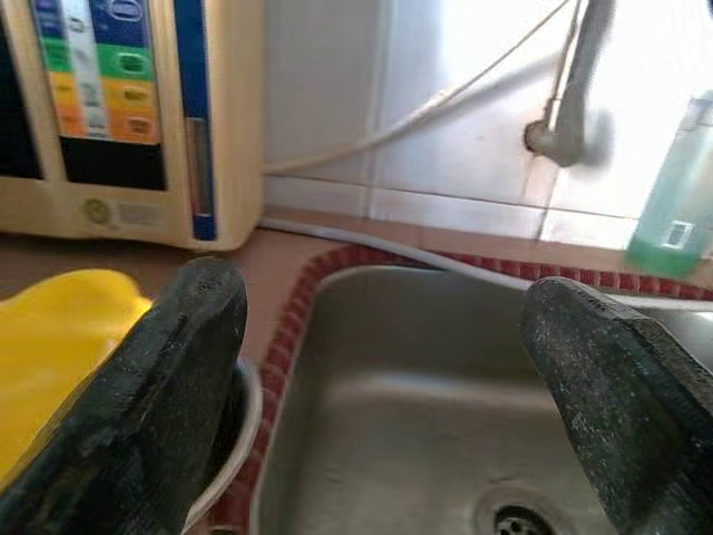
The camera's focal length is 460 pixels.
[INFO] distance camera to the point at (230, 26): 276 mm.
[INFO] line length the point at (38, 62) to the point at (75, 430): 311 mm.
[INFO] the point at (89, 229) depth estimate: 324 mm.
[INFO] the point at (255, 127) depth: 368 mm.
